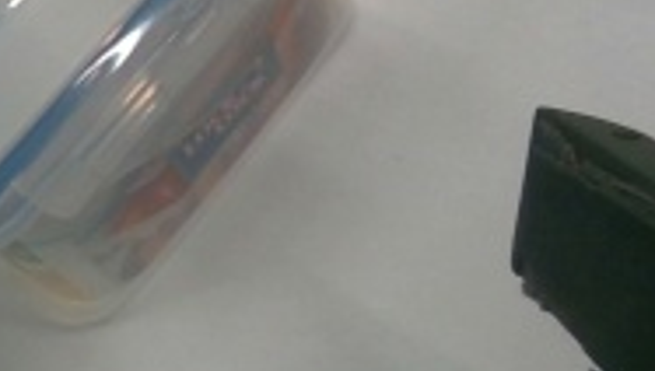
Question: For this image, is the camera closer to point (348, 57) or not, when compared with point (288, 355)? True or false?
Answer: False

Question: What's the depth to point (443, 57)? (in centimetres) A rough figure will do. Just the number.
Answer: 20

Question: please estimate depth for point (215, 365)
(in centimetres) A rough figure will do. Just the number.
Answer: 18

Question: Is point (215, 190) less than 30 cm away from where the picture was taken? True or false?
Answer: True

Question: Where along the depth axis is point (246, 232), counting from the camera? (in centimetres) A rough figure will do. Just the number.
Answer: 19

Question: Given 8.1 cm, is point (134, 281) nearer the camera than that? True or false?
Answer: False

